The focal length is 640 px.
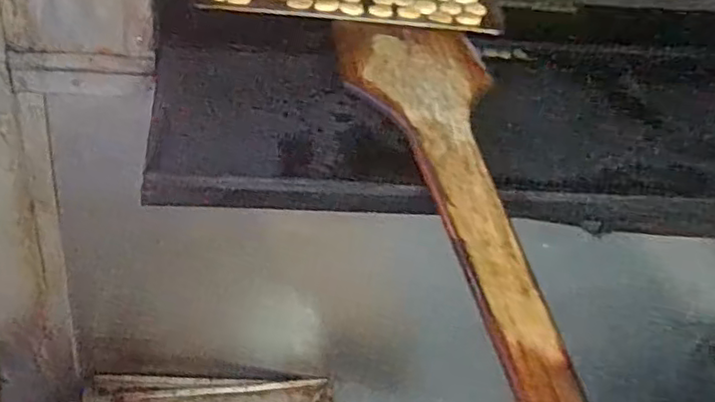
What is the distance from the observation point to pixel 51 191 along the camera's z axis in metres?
0.97

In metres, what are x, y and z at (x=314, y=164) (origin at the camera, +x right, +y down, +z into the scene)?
(-0.054, -0.043, 0.746)

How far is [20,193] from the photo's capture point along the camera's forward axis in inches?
38.28

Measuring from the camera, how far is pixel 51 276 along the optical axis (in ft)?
3.57

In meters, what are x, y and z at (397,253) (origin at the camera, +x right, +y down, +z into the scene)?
(0.083, 0.125, 1.616)

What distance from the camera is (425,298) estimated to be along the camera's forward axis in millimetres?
1621

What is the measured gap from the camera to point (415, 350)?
1639 mm

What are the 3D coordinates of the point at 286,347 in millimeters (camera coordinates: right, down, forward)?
(-169, 326, 1449)

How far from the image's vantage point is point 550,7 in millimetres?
1120

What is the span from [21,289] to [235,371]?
0.52 m

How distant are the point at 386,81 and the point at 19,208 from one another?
64.0 cm

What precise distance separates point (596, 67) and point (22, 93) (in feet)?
2.79

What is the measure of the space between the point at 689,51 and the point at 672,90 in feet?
0.43

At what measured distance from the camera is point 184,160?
70.5cm

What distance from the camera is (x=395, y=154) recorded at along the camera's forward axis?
2.494 feet

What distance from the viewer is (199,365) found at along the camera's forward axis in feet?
4.66

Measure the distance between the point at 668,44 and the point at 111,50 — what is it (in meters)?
0.85

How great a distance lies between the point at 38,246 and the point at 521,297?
2.675 ft
